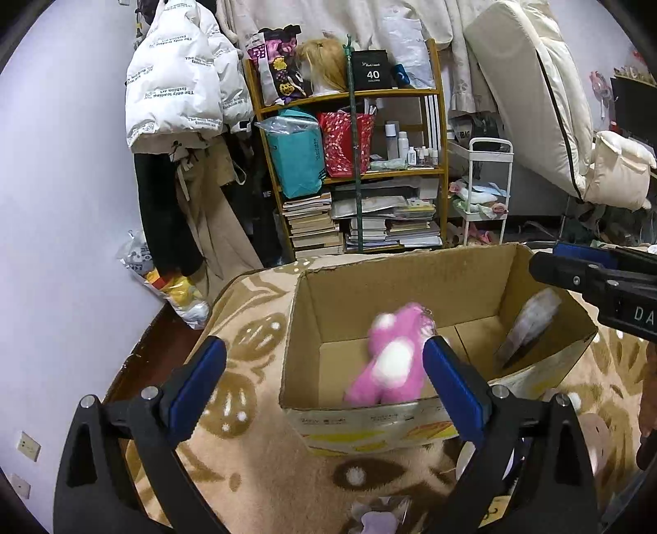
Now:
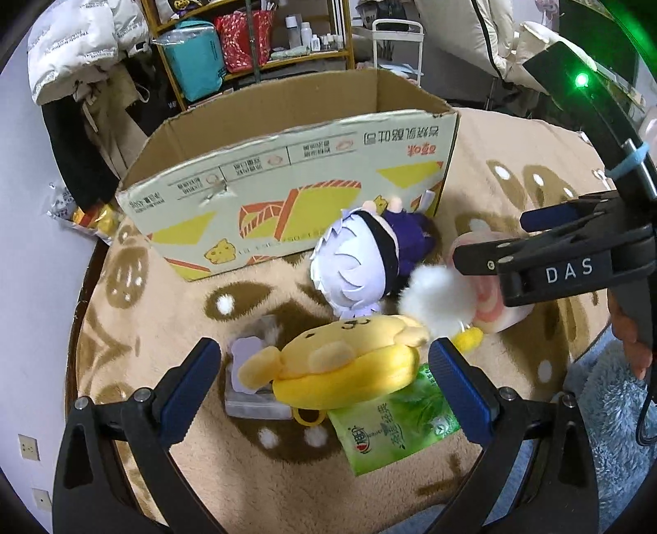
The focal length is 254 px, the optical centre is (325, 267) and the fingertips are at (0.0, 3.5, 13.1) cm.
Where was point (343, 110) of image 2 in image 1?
[480, 289]
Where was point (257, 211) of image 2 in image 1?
[427, 427]
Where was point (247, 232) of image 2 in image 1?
[406, 437]
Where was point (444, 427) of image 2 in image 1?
out of view
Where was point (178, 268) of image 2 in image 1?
[317, 450]
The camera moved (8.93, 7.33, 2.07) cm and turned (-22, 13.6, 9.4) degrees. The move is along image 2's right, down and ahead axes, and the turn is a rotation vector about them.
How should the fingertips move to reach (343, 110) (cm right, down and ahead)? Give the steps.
In image 1: (480, 289)
Lens distortion: too large to triangulate
Depth ≈ 24.5 cm
Right of the camera ≈ 2.0 cm
Down from the camera ≈ -17.6 cm
Offset = (right, down, depth) - fingertips = (2.0, -17.6, 24.5) - (0.0, 3.5, 13.1) = (2.0, -21.1, 11.4) cm
Between the fingers? no
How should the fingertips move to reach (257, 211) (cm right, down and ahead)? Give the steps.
In image 1: (427, 427)
Lens distortion: too large to triangulate
Depth ≈ 16.6 cm
Right of the camera ≈ -4.6 cm
Down from the camera ≈ -3.8 cm
Offset = (right, down, depth) - fingertips = (-4.6, -3.8, 16.6) - (0.0, 3.5, 13.1) = (-4.6, -7.3, 3.5) cm
Between the fingers? no
